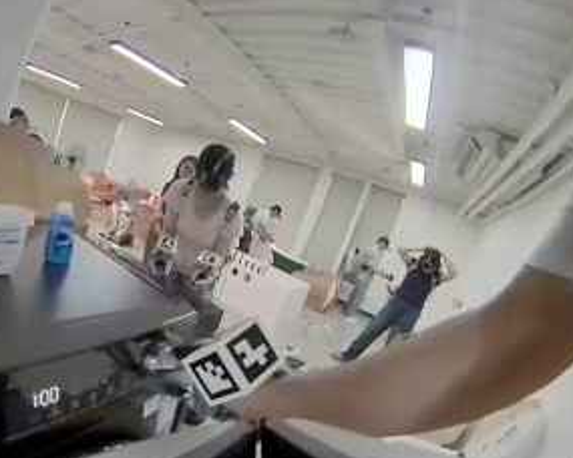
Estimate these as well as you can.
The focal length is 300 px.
In this image, the depth of point column 316, row 91 is roughly 11.8 feet.
Checking point column 407, row 141 against point column 306, row 384, the farther from the camera turns out to be point column 407, row 141.
Point column 194, row 59 and point column 467, row 348 are 14.0 feet apart.
The depth of point column 194, row 59 minus the depth of point column 485, row 157 comes out to 2.2 feet.
Of point column 467, row 348 and point column 290, row 288, the one with the larger depth is point column 290, row 288.
